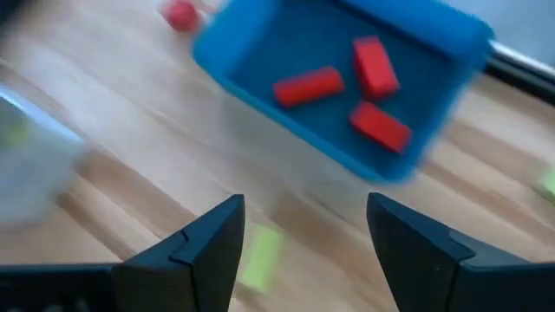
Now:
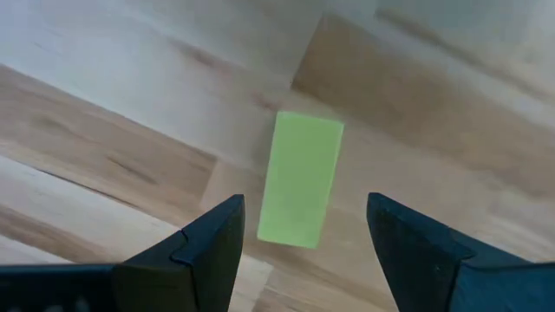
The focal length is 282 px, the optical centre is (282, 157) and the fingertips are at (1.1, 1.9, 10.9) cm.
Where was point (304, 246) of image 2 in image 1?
[261, 291]
